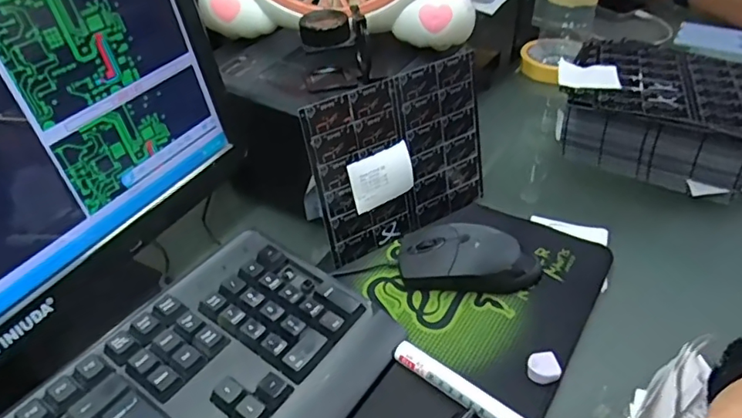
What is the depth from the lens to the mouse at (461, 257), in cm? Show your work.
Opposite edges: (398, 255), (540, 263)
Physical span across the line of sight ≈ 11.8 cm
Span in the image = √((540 - 398)² + (263 - 255)²) = 142 px
Focal length ≈ 540 px
Distance = focal length × physical span / span in the image = 540 × 11.8 / 142 = 44.9 cm
